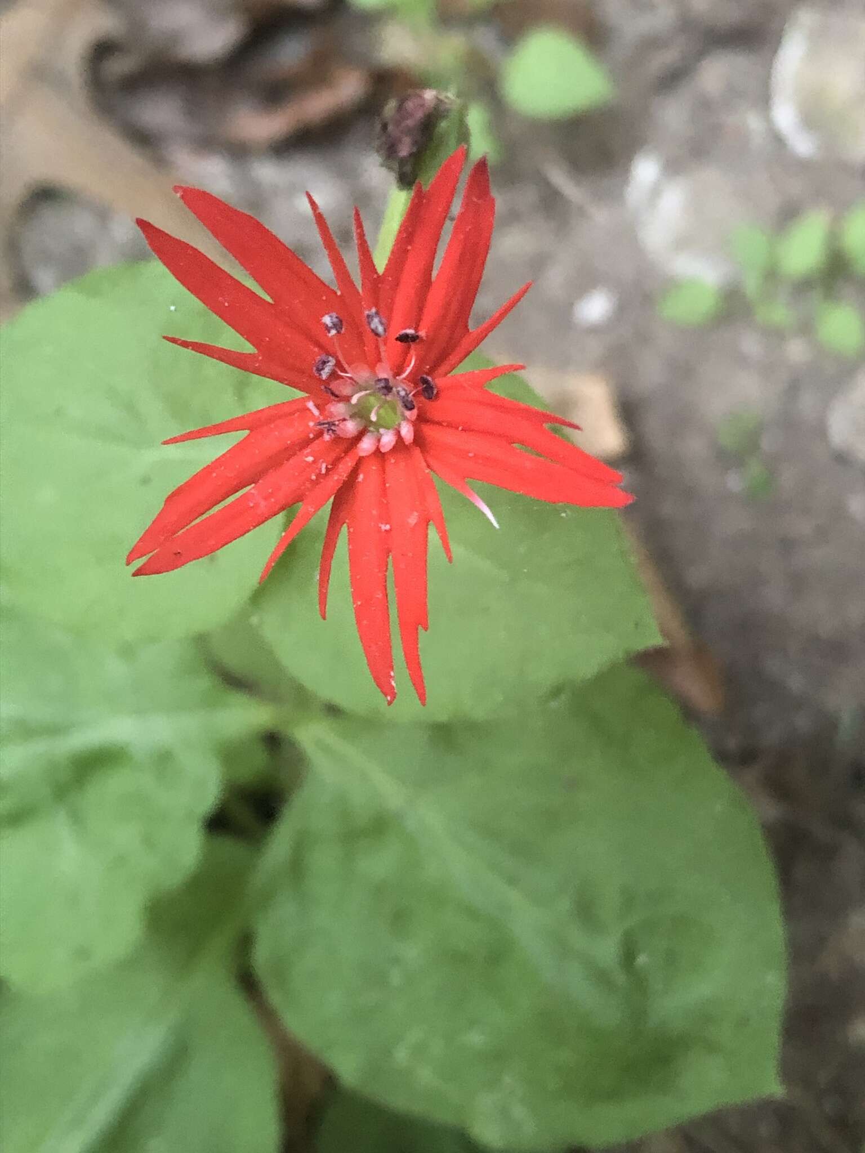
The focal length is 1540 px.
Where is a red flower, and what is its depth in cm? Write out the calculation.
Pixel: (362, 402)
Edge pixels: (311, 200), (395, 693)
Apparent size = sqrt((395 - 311)**2 + (693 - 200)**2) = 500 px
True size ~ 3.7 cm
Depth = focal length * true size / apparent size = 1540 * 3.7 / 500 = 11.4 cm
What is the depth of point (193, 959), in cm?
17.4
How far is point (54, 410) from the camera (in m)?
0.144
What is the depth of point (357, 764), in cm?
16.1
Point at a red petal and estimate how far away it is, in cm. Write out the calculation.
Pixel: (407, 555)
Edge pixels: (400, 446), (421, 702)
Apparent size = sqrt((421 - 400)**2 + (702 - 446)**2) = 257 px
True size ~ 1.9 cm
Depth = focal length * true size / apparent size = 1540 * 1.9 / 257 = 11.4 cm
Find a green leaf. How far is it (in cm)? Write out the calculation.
Pixel: (474, 608)
Edge pixels: (270, 642), (637, 580)
Apparent size = sqrt((637 - 270)**2 + (642 - 580)**2) = 372 px
True size ~ 3.2 cm
Depth = focal length * true size / apparent size = 1540 * 3.2 / 372 = 13.2 cm
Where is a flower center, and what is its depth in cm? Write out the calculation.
Pixel: (369, 391)
Edge pixels: (334, 313), (386, 451)
Apparent size = sqrt((386 - 334)**2 + (451 - 313)**2) = 147 px
True size ~ 1.1 cm
Depth = focal length * true size / apparent size = 1540 * 1.1 / 147 = 11.5 cm
